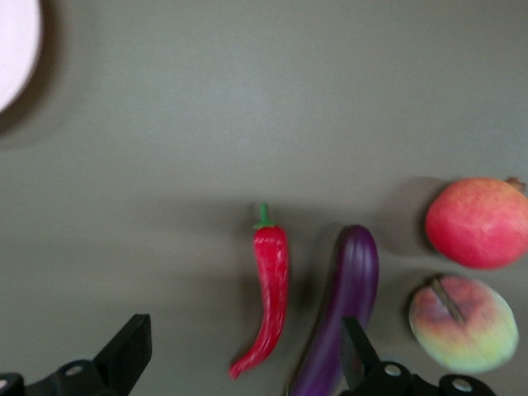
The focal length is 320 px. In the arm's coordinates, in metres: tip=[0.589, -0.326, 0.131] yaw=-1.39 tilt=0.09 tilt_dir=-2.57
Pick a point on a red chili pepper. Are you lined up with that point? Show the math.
Red chili pepper: at (270, 242)
Where the gripper would land: (250, 242)
Gap right in the image ≈ 0.017 m
Gap up in the image ≈ 0.006 m
Image right, in the arm's axes = (cos(yaw), sin(yaw)) = (cos(-1.39), sin(-1.39)) = (0.180, -0.984)
Image up, in the arm's axes = (-sin(yaw), cos(yaw)) = (0.984, 0.180)
Move = gap right * image right + gap up * image up = 0.017 * (0.180, -0.984) + 0.006 * (0.984, 0.180) = (0.009, -0.016) m
Goal = tip + move = (0.589, -0.326) + (0.009, -0.016) = (0.598, -0.342) m
Length of the move = sqrt(0.009^2 + (-0.016)^2) = 0.018 m
Lined up (within 0.02 m)? 0.018 < 0.02, so yes
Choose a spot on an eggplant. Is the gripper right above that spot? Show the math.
Eggplant: at (352, 285)
Where the gripper would land: (250, 242)
Gap right in the image ≈ 0.086 m
Gap up in the image ≈ -0.028 m
Image right, in the arm's axes = (cos(yaw), sin(yaw)) = (cos(-1.39), sin(-1.39)) = (0.180, -0.984)
Image up, in the arm's axes = (-sin(yaw), cos(yaw)) = (0.984, 0.180)
Move = gap right * image right + gap up * image up = 0.086 * (0.180, -0.984) + (-0.028) * (0.984, 0.180) = (-0.012, -0.090) m
Goal = tip + move = (0.589, -0.326) + (-0.012, -0.090) = (0.577, -0.416) m
Length of the move = sqrt((-0.012)^2 + (-0.090)^2) = 0.091 m
Lined up (within 0.02 m)? 0.091 >= 0.02, so no
